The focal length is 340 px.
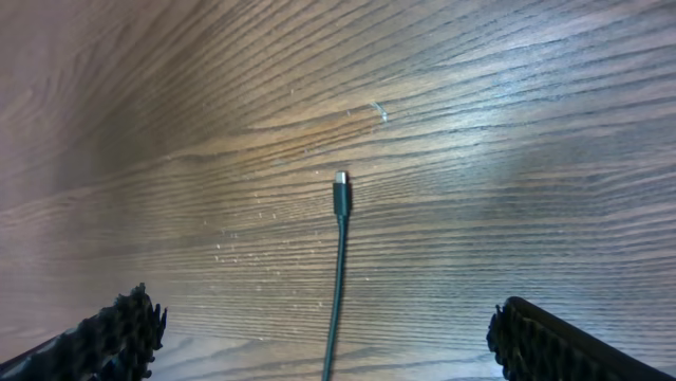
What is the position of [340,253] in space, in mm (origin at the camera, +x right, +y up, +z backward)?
(4, -42, -223)

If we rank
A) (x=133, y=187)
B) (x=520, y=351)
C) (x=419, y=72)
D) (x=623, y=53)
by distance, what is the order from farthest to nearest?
1. (x=133, y=187)
2. (x=419, y=72)
3. (x=623, y=53)
4. (x=520, y=351)

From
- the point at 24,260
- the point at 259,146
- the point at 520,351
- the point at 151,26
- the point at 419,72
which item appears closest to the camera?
the point at 520,351

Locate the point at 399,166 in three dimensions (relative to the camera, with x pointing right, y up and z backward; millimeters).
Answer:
(38, 13, -202)

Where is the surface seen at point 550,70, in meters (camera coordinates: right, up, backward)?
(0.103, 0.057, -0.162)

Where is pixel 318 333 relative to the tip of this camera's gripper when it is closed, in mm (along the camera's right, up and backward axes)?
(-12, -69, -150)

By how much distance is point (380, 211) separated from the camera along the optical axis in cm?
21.1

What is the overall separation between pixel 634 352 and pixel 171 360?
1.162 feet

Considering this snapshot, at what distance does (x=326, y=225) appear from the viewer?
230 mm

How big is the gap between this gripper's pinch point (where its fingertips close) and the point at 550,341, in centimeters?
5.1

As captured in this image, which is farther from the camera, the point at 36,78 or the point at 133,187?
the point at 36,78

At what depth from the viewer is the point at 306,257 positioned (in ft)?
0.79

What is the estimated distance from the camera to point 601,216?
161mm

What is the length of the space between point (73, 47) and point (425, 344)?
16.26 inches

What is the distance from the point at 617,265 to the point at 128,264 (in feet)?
1.27

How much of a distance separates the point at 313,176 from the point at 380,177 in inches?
1.87

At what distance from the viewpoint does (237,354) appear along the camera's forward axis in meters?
0.29

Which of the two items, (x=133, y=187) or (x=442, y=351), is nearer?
(x=442, y=351)

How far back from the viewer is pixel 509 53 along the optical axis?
0.17m

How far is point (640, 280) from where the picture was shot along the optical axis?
0.16 metres

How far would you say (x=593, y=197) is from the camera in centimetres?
16.1

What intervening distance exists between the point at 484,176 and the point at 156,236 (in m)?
0.28

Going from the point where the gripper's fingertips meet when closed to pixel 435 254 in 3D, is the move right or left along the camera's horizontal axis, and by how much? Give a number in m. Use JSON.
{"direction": "right", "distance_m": 0.059}

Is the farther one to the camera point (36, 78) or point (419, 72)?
point (36, 78)

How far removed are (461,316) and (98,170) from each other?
356mm

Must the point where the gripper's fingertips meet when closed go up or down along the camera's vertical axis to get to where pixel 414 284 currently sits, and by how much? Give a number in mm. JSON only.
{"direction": "down", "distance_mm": 23}

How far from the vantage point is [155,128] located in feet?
0.97
